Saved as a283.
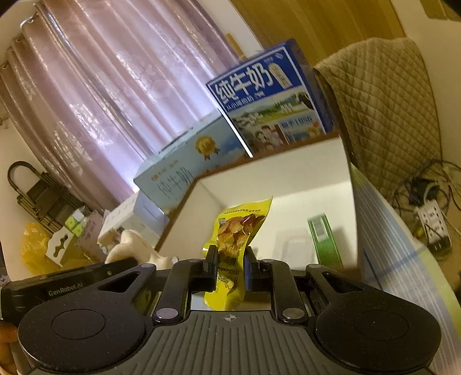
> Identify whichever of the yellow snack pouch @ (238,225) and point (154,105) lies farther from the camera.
Point (154,105).
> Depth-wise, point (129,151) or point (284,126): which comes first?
Point (284,126).
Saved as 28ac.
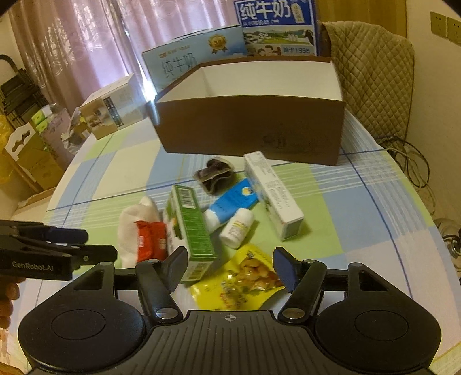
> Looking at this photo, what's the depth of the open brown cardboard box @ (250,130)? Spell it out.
Thirty-three centimetres.
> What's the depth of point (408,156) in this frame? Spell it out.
Sixty-seven centimetres.
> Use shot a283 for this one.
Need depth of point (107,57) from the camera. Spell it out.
One hundred three centimetres.
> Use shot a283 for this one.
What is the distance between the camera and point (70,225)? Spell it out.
One hundred twenty-seven centimetres.
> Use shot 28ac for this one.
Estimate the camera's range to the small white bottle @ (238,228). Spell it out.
Twenty-six centimetres.
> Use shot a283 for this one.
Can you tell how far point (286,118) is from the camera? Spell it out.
Forty-five centimetres.
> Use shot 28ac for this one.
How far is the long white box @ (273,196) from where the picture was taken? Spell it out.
Twenty-six centimetres.
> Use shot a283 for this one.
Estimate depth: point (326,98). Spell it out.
Forty-eight centimetres.
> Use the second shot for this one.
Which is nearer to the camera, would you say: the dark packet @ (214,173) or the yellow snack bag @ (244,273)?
The yellow snack bag.
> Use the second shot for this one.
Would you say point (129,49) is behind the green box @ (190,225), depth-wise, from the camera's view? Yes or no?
Yes.
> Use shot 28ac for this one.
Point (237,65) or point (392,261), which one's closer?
Point (392,261).
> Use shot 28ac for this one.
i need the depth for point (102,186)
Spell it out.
Forty-three centimetres.
